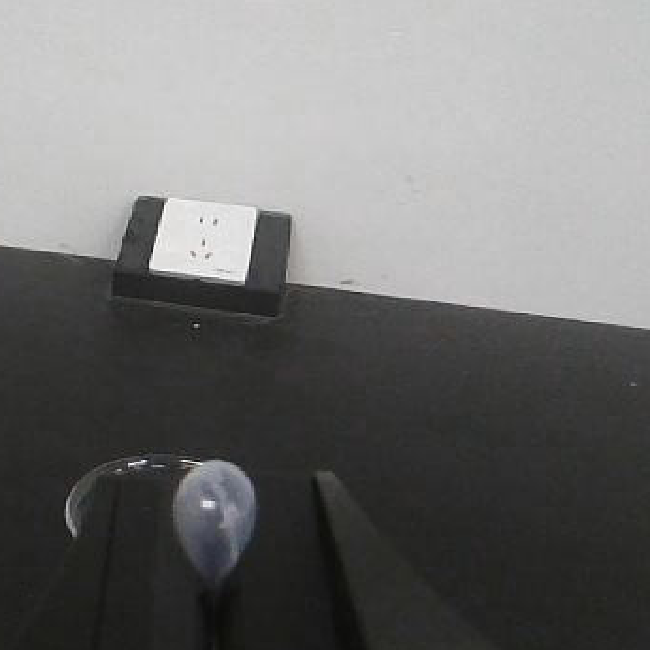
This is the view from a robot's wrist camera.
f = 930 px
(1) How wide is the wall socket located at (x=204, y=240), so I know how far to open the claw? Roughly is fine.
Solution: 8 centimeters
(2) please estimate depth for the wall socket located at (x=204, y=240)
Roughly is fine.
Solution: 81 centimeters
